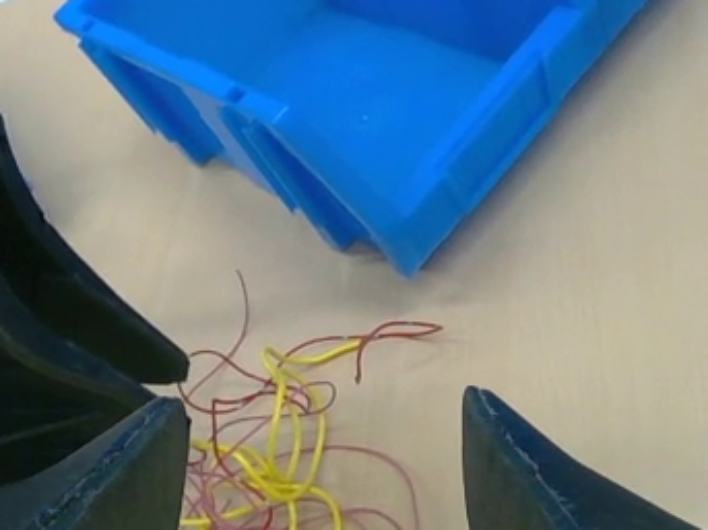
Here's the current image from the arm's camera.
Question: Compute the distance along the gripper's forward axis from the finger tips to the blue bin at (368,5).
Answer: The blue bin at (368,5) is 376 mm ahead.

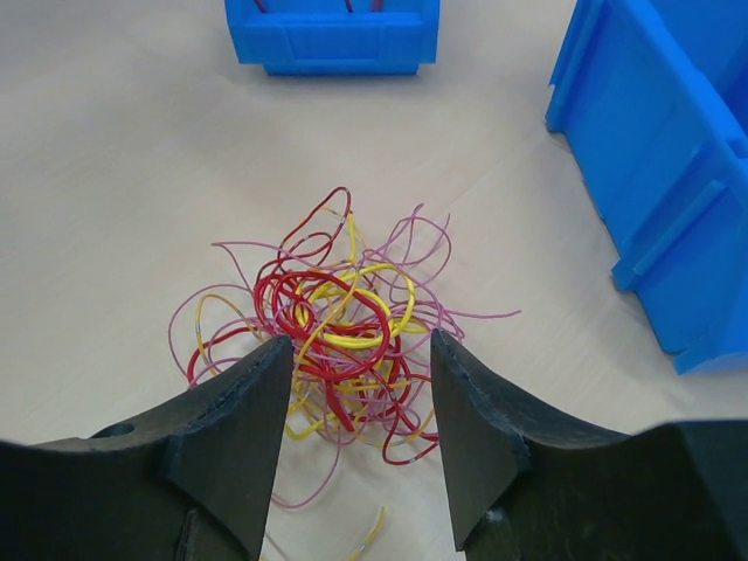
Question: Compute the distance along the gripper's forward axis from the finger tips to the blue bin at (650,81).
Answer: The blue bin at (650,81) is 143 mm ahead.

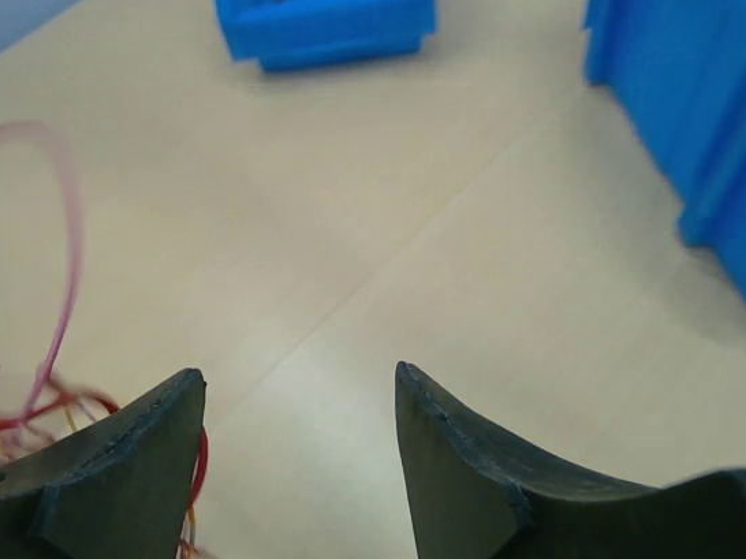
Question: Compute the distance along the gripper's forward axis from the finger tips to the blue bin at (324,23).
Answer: The blue bin at (324,23) is 313 mm ahead.

